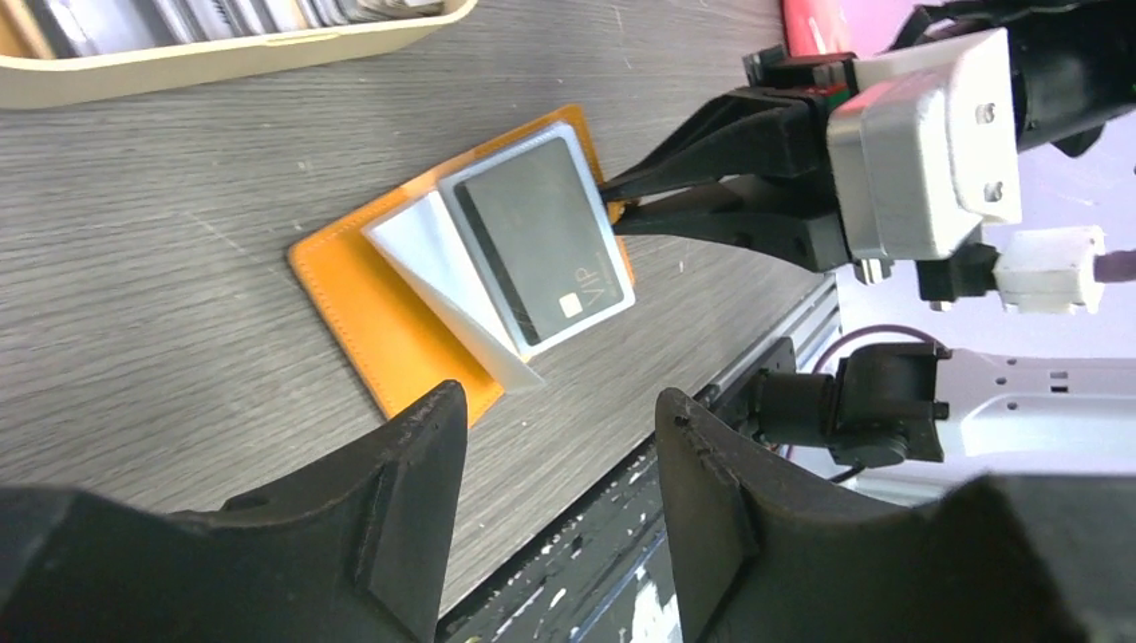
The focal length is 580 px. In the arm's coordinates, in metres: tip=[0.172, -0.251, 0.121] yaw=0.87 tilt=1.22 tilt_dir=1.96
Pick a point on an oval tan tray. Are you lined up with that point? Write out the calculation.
Oval tan tray: pixel (40, 83)
Going straight down, the gripper lands at: (335, 393)
Offset right in the image ~ -0.094 m
Offset up in the image ~ 0.070 m
Image right, in the arm's axes = (cos(yaw), sin(yaw)) = (cos(0.87), sin(0.87)) = (0.645, 0.764)
Image up, in the arm's axes = (-sin(yaw), cos(yaw)) = (-0.764, 0.645)
Move = offset right * image right + offset up * image up = -0.094 * (0.645, 0.764) + 0.070 * (-0.764, 0.645) = (-0.114, -0.027) m
Goal = tip + move = (0.172, -0.251) + (-0.114, -0.027) = (0.058, -0.278) m
Distance to move = sqrt((-0.114)**2 + (-0.027)**2) = 0.117 m
Lined up (within 0.02 m)? 0.117 >= 0.02, so no
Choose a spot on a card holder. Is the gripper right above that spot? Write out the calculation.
Card holder: pixel (403, 351)
Going straight down, the gripper lands at: (335, 393)
Offset right in the image ~ 0.028 m
Offset up in the image ~ 0.017 m
Image right, in the arm's axes = (cos(yaw), sin(yaw)) = (cos(0.87), sin(0.87)) = (0.645, 0.764)
Image up, in the arm's axes = (-sin(yaw), cos(yaw)) = (-0.764, 0.645)
Move = offset right * image right + offset up * image up = 0.028 * (0.645, 0.764) + 0.017 * (-0.764, 0.645) = (0.005, 0.032) m
Goal = tip + move = (0.172, -0.251) + (0.005, 0.032) = (0.177, -0.219) m
Distance to move = sqrt(0.005**2 + 0.032**2) = 0.032 m
Lined up (within 0.02 m)? 0.032 >= 0.02, so no
